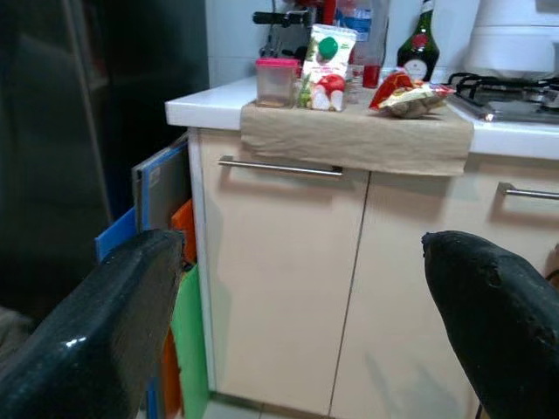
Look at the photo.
How far is the spot at pixel [321, 58] from where the picture was taken? Give it in inches.
=> 21
Range to the green cap at [327, 47]? Give it in inches.
=> 20
At what distance from the camera does the shiny snack bag at [405, 94] appear? Give it in inches.
=> 19
